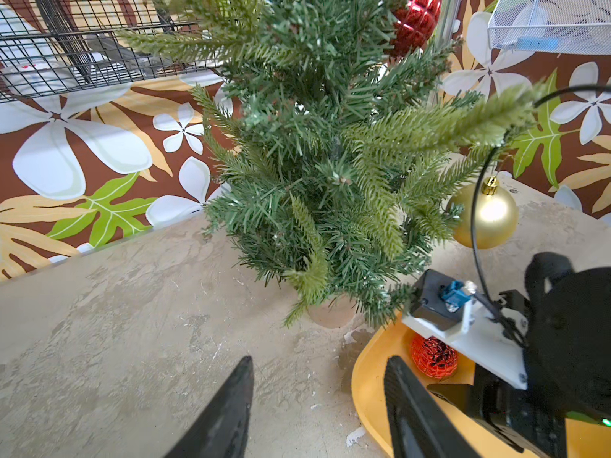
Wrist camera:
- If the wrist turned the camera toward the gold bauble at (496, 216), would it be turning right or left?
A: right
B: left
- A
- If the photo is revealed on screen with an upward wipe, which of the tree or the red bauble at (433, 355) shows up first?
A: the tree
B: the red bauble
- B
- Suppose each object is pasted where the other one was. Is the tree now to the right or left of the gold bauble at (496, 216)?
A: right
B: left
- A
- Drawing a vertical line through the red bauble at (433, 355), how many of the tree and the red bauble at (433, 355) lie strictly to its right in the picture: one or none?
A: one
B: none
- B
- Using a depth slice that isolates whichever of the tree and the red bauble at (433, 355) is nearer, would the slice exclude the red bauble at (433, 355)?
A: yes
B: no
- A
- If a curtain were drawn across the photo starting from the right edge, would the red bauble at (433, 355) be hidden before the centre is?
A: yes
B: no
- A
